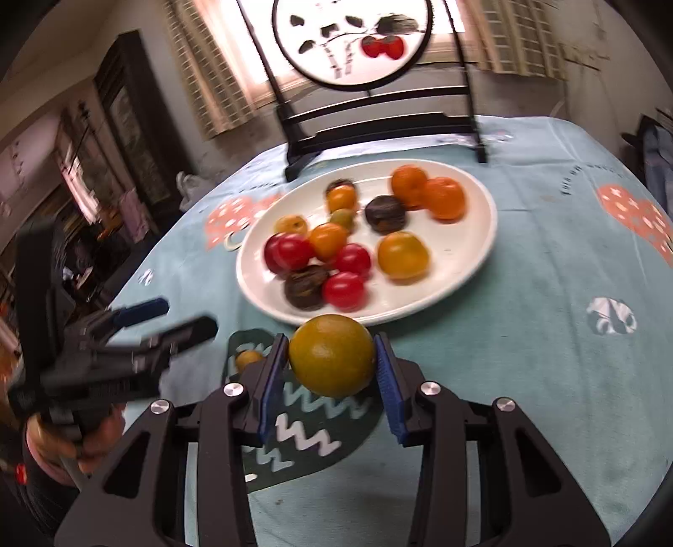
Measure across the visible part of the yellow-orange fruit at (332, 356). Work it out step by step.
True size: about 3.7 cm
Opposite edges: (332, 314), (332, 398)
Size in pixels = 398 - 314 = 84 px
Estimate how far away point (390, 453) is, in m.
0.121
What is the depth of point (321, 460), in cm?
13.0
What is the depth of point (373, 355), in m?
0.110
